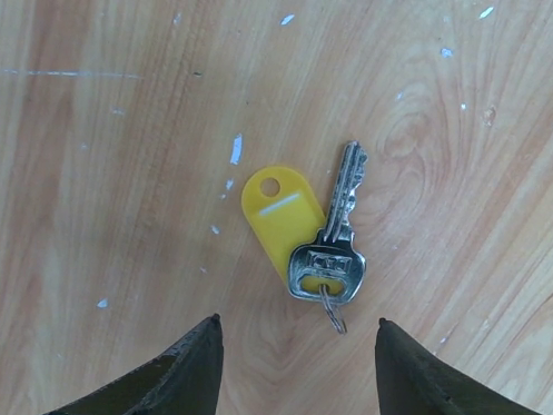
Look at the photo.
Q: Is the key @ <325, 260> misaligned with the gripper by more than 3 centimetres, going by the line the gripper points along? (Y/N)
A: N
Q: Quick check: is the yellow tag @ <283, 211> more than 4 centimetres off the gripper's aim line? (Y/N)
A: N
